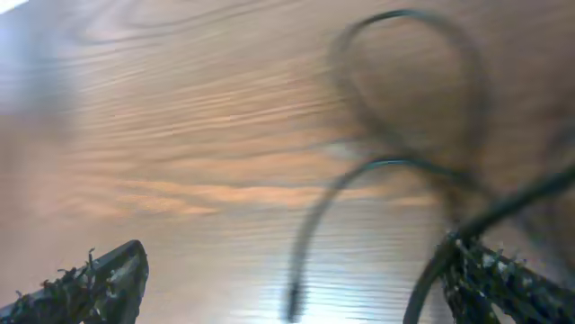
more distant of the point at x=178, y=202 / the point at x=99, y=287: the point at x=178, y=202
lens-to-point at x=233, y=290 distance: 235 millimetres
nearer to lens (the point at x=287, y=156 / the point at x=165, y=146): the point at x=287, y=156
greater camera distance (the point at x=429, y=180, the point at x=266, y=164): the point at x=266, y=164
